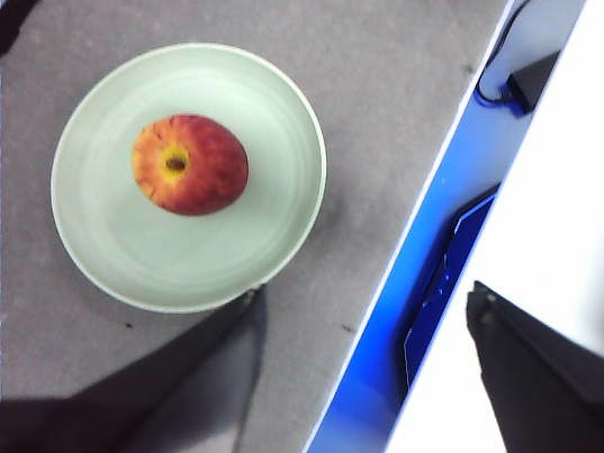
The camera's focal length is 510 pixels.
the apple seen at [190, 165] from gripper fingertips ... 23.1 cm.
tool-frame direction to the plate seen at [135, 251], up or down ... Down.
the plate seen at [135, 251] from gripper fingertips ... 29.9 cm.
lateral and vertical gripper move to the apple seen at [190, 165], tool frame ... Left by 11.4 cm, down by 2.5 cm.
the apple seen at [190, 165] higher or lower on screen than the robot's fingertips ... Higher.
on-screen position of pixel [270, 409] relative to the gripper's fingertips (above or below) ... Below.
